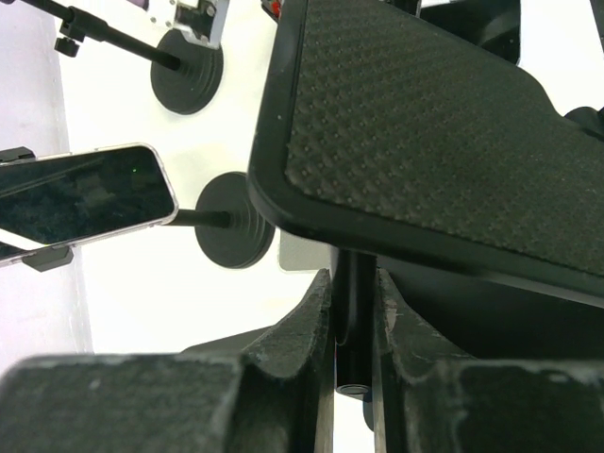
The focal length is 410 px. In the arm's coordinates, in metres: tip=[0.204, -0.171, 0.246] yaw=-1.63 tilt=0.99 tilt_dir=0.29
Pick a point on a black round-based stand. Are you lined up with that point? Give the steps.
Black round-based stand: at (232, 230)
Spot straight below the gripper: (482, 253)
Gap right in the image ~ -0.271 m
Gap up in the image ~ 0.024 m
Image right, in the arm's axes = (cos(yaw), sin(yaw)) = (cos(-1.63), sin(-1.63)) = (-0.059, -0.998)
Image up, in the arm's axes = (-sin(yaw), cos(yaw)) = (0.998, -0.059)
Move = gap right * image right + gap up * image up = -0.271 * (-0.059, -0.998) + 0.024 * (0.998, -0.059) = (0.040, 0.269) m
Goal = tip + move = (0.204, -0.171) + (0.040, 0.269) = (0.244, 0.098) m
Distance to move = sqrt(0.040**2 + 0.269**2) = 0.272 m
Lined up (within 0.02 m)? 0.272 >= 0.02, so no
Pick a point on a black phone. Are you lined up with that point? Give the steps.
Black phone: at (72, 198)
Spot straight below the gripper: (482, 253)
Gap right in the image ~ -0.269 m
Gap up in the image ~ 0.046 m
Image right, in the arm's axes = (cos(yaw), sin(yaw)) = (cos(-1.63), sin(-1.63)) = (-0.059, -0.998)
Image up, in the arm's axes = (-sin(yaw), cos(yaw)) = (0.998, -0.059)
Move = gap right * image right + gap up * image up = -0.269 * (-0.059, -0.998) + 0.046 * (0.998, -0.059) = (0.062, 0.266) m
Goal = tip + move = (0.204, -0.171) + (0.062, 0.266) = (0.266, 0.095) m
Distance to move = sqrt(0.062**2 + 0.266**2) = 0.273 m
Lined up (within 0.02 m)? 0.273 >= 0.02, so no
